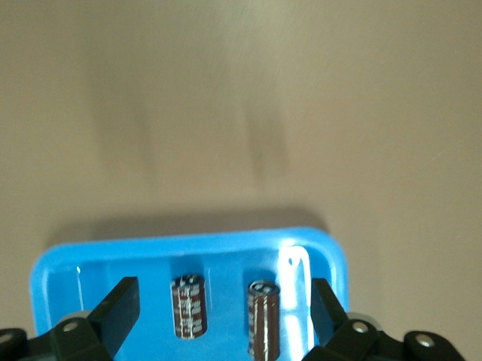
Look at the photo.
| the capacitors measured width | 0.028 meters |
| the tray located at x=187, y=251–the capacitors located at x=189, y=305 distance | 0.046 meters |
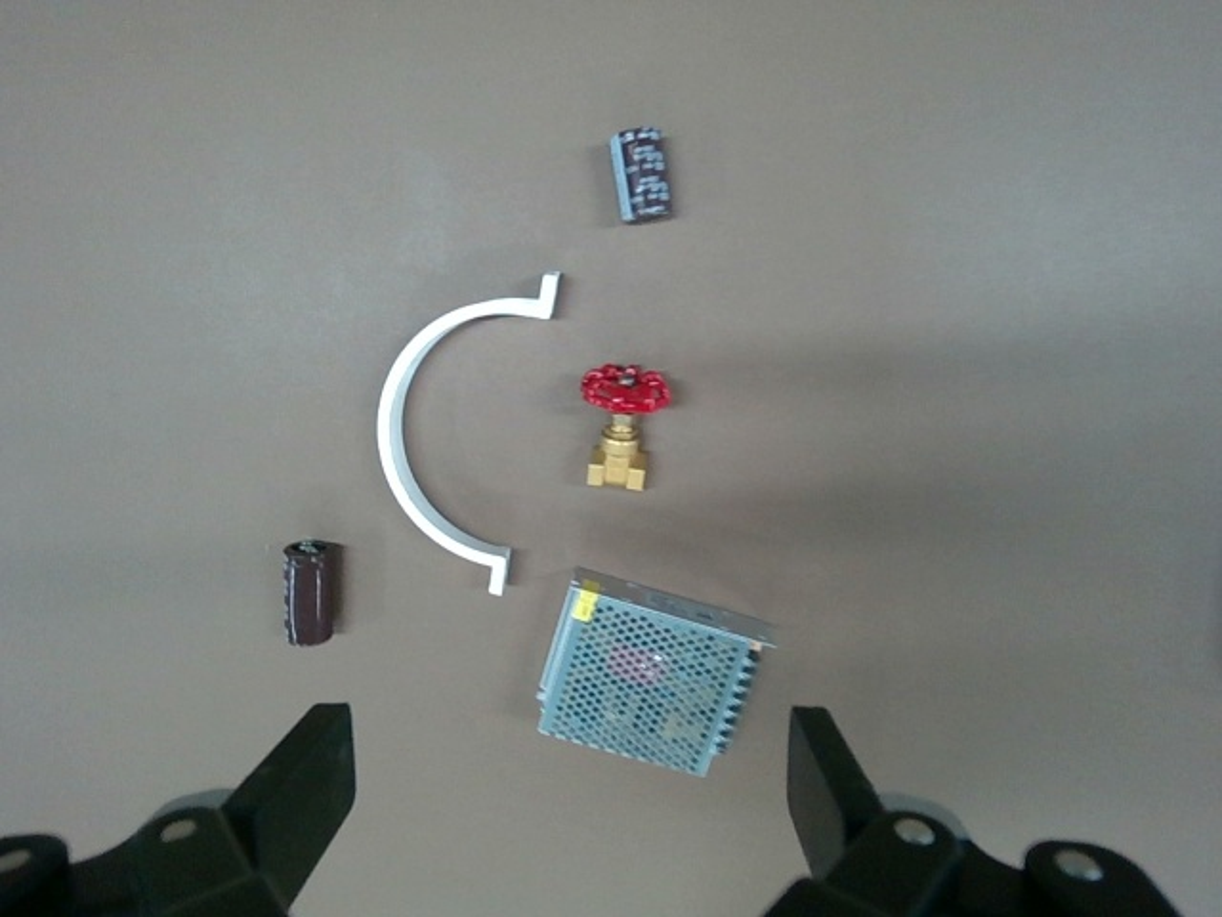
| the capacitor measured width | 0.032 meters |
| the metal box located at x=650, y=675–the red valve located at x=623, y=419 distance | 0.160 meters |
